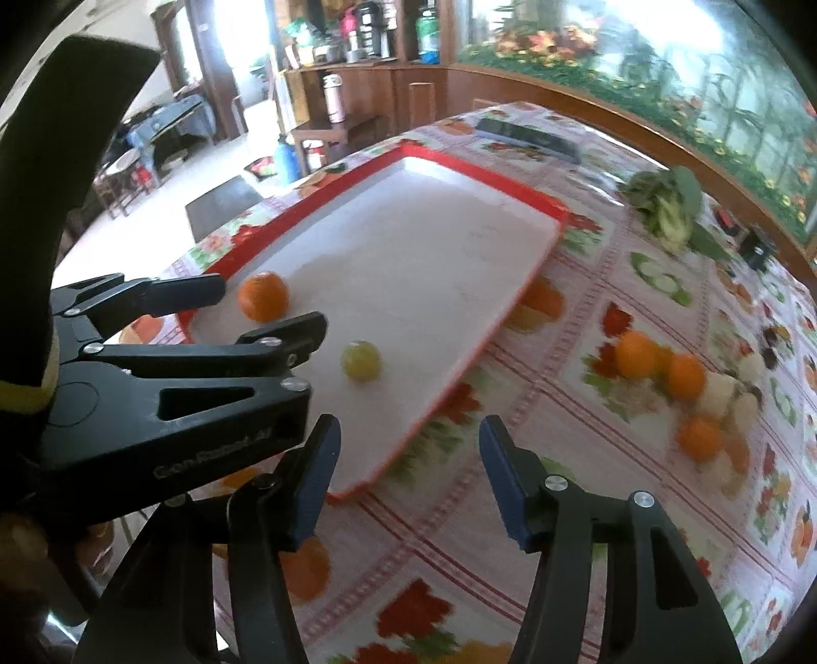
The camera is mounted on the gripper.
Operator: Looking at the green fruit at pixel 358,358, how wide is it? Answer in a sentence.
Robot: A gripper closing on the green fruit at pixel 358,358 needs an opening of about 2.3 cm.
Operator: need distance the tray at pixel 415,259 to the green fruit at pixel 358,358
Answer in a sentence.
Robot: In the real scene, the tray at pixel 415,259 and the green fruit at pixel 358,358 are separated by 10.7 cm, point to point.
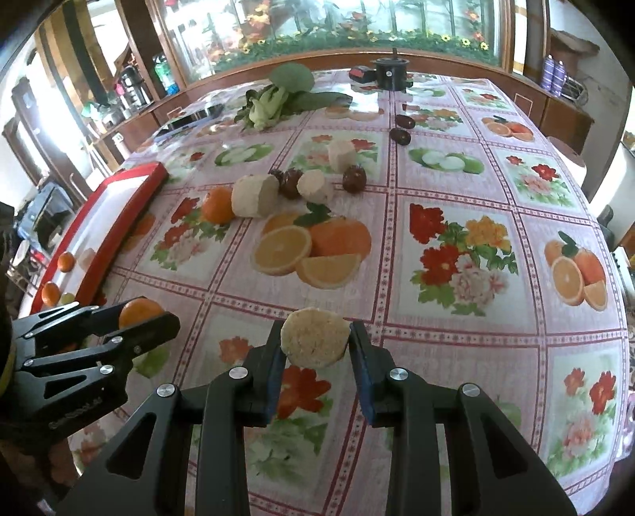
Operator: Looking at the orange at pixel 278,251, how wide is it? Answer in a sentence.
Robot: A gripper closing on the orange at pixel 278,251 needs an opening of about 4.8 cm.
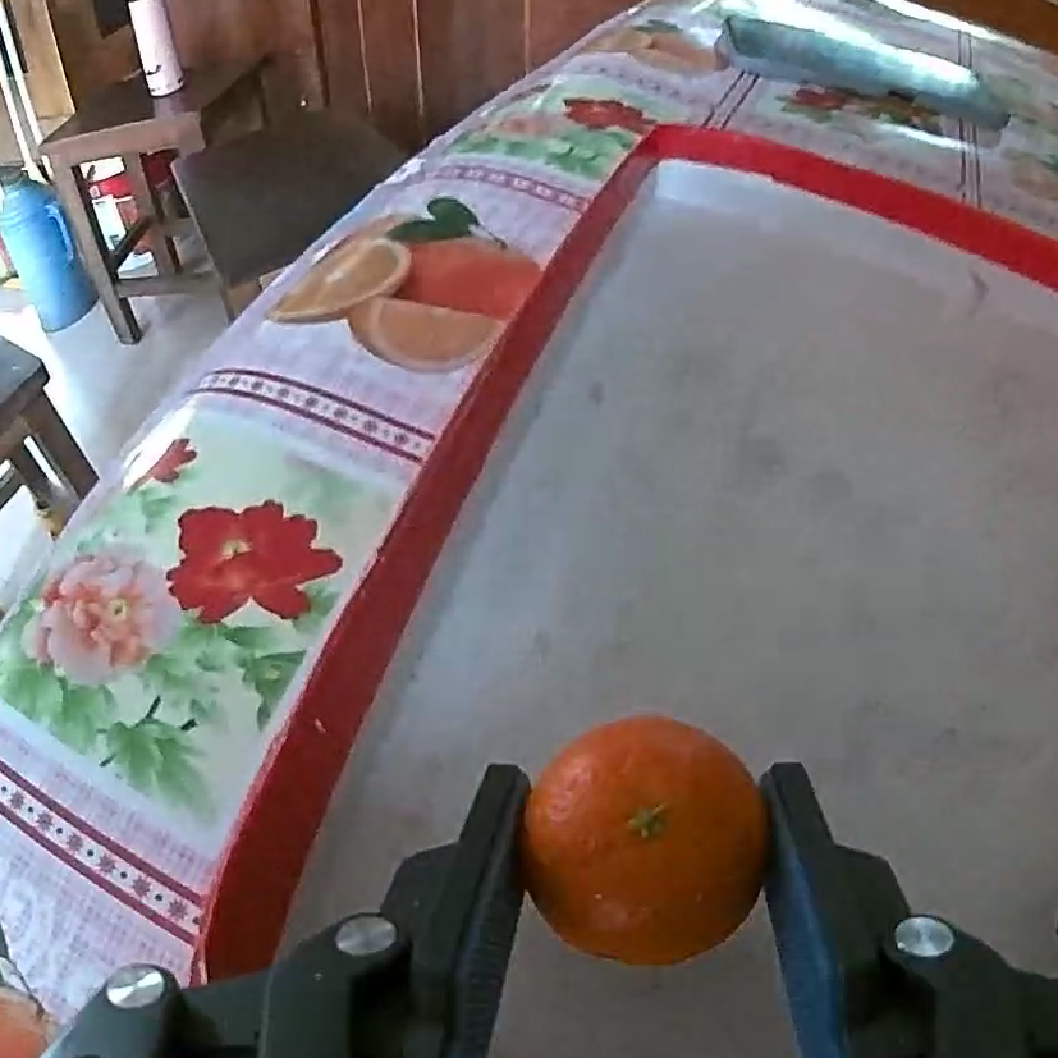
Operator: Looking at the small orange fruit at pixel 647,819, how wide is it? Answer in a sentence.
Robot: A gripper closing on the small orange fruit at pixel 647,819 needs an opening of about 3.3 cm.
